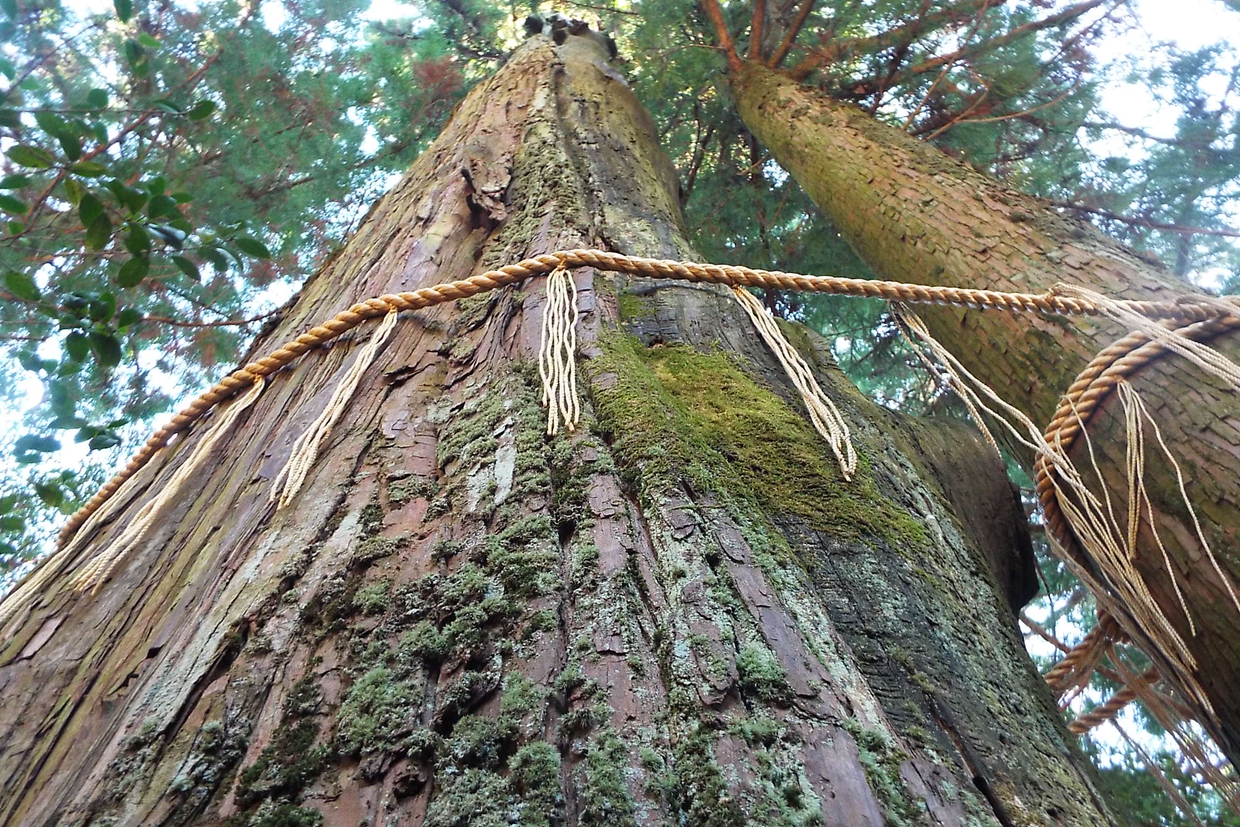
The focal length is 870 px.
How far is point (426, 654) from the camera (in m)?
0.76
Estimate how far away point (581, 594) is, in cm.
78.0
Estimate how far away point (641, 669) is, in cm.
72.0
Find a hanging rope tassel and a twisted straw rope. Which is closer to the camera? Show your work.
Hanging rope tassel: at (1083, 513), depth ~ 128.7 cm
Twisted straw rope: at (1111, 705), depth ~ 150.8 cm
Depths: 128.7 < 150.8
Closer to the camera: hanging rope tassel
